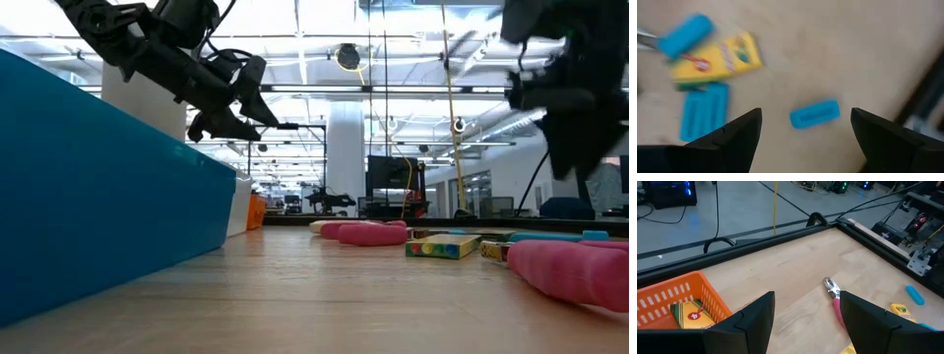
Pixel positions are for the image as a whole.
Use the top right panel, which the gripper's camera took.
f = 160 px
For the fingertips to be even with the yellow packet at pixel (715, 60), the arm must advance 7 cm.
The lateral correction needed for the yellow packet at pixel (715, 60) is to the left.
